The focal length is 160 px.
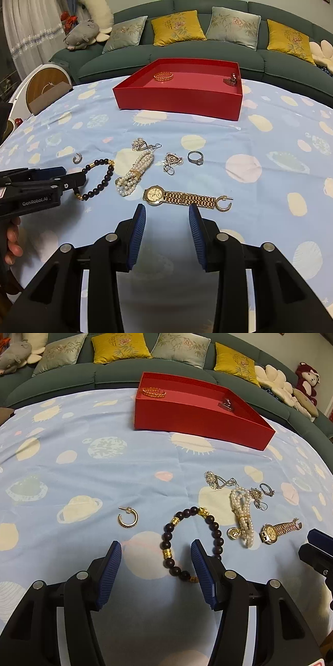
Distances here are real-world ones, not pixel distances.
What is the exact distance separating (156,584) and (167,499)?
0.079 m

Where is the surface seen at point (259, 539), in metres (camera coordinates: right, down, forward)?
(0.101, 0.041, 0.146)

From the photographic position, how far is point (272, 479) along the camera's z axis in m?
0.209

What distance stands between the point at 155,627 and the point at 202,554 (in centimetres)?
6.6

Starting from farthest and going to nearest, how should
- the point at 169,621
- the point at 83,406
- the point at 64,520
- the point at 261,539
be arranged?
the point at 83,406
the point at 261,539
the point at 64,520
the point at 169,621

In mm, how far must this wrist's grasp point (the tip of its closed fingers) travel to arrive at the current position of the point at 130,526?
28

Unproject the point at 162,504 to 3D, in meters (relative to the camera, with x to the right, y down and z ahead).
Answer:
(-0.004, 0.005, 0.151)

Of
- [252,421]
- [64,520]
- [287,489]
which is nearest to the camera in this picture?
[64,520]

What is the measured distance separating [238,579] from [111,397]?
1.257 ft

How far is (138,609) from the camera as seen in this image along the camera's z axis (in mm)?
95

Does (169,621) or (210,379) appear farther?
(210,379)

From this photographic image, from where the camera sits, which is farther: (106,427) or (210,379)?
(210,379)

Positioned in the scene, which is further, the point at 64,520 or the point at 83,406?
the point at 83,406

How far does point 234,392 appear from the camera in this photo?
0.756 m

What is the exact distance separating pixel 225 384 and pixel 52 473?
1.034 m

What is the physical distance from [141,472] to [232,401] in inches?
13.85

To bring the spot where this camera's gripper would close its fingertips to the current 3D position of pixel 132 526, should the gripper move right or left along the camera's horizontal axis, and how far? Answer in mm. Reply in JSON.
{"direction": "left", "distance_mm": 21}

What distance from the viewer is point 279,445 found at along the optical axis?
0.983 feet

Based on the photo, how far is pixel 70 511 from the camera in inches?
5.08

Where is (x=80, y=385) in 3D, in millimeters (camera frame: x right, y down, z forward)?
(-459, -640, 613)

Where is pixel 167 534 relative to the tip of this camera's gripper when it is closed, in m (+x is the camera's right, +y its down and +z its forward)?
(0.010, -0.010, 0.002)

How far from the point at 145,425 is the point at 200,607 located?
0.227 metres

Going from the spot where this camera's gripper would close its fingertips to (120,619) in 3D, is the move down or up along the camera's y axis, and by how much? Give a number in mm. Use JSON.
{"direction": "down", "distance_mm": 48}

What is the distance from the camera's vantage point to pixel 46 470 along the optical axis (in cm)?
15.1

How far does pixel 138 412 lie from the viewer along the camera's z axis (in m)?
0.191

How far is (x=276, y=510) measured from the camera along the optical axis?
0.574ft

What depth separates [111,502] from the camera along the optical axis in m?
0.143
